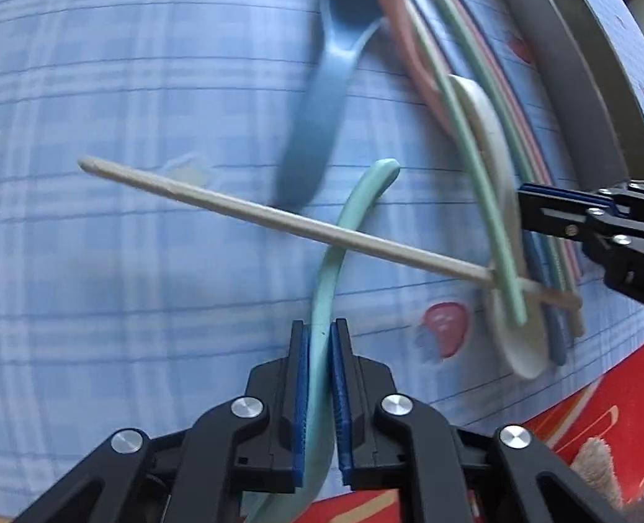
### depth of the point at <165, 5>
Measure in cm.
approximately 13.0 cm

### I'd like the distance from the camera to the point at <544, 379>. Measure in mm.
approximately 168 mm

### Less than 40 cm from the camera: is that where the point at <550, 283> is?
yes

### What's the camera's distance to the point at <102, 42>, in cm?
approximately 11.9 cm

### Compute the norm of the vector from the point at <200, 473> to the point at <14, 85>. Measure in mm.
approximately 154 mm

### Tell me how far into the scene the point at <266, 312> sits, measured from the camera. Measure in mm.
approximately 127 mm

